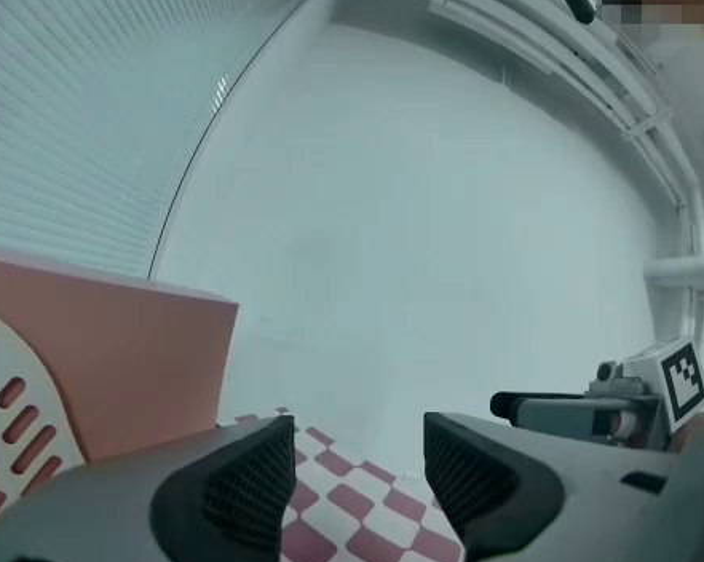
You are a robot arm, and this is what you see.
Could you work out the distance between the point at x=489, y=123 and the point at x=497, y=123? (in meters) 0.041m
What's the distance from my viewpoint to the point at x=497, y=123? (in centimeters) 77.1cm
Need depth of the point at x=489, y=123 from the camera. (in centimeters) 76.8cm
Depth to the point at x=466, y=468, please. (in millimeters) 57mm
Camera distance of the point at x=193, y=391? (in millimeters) 171mm
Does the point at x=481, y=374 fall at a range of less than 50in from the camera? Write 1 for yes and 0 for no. 1
